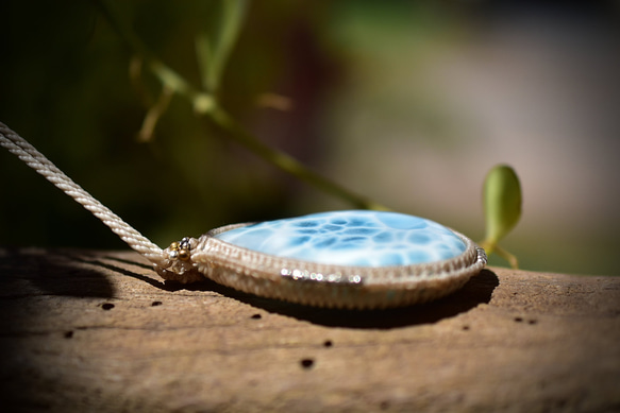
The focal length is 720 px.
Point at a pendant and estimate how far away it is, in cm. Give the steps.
Position in the image: (334, 258)
Edges: (171, 258), (484, 261)
Span in the image = √((484 − 171)² + (261 − 258)²) = 313 px
Physical span ≈ 4.7 cm
Depth = focal length × physical span ÷ span in the image = 720 × 4.7 ÷ 313 = 10.8 cm
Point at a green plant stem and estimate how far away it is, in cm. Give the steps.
Position in the image: (287, 161)
Edges: (208, 113), (387, 208)
Span in the image = √((387 − 208)² + (208 − 113)²) = 203 px
Physical span ≈ 4.3 cm
Depth = focal length × physical span ÷ span in the image = 720 × 4.3 ÷ 203 = 15.3 cm
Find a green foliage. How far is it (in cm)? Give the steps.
Position in the image: (501, 208)
Edges: (499, 255), (503, 165)
Span in the image = √((503 − 499)² + (255 − 165)²) = 90 px
Physical span ≈ 1.7 cm
Depth = focal length × physical span ÷ span in the image = 720 × 1.7 ÷ 90 = 13.6 cm
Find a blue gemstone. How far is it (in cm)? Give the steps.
Position in the image: (350, 238)
Edges: (216, 236), (463, 242)
Span in the image = √((463 − 216)² + (242 − 236)²) = 247 px
Physical span ≈ 3.8 cm
Depth = focal length × physical span ÷ span in the image = 720 × 3.8 ÷ 247 = 11.1 cm
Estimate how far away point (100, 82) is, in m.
0.17
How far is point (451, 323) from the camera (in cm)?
10.5
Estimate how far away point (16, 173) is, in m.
0.17
